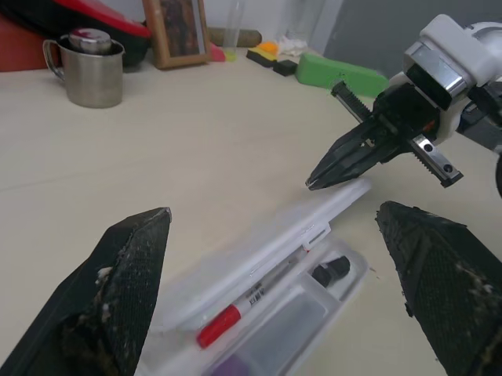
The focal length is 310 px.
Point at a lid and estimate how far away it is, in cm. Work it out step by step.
Pixel: (88, 41)
Endpoints: (70, 41), (110, 41)
Span in pixels = 110 − 70 = 40 px
Physical span ≈ 4.5 cm
Depth = focal length × physical span ÷ span in pixels = 310 × 4.5 ÷ 40 = 34.9 cm
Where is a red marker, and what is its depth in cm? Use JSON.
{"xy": [227, 319], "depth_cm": 21.5}
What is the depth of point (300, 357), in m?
0.22
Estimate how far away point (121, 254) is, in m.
0.07
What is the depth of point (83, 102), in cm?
39.7
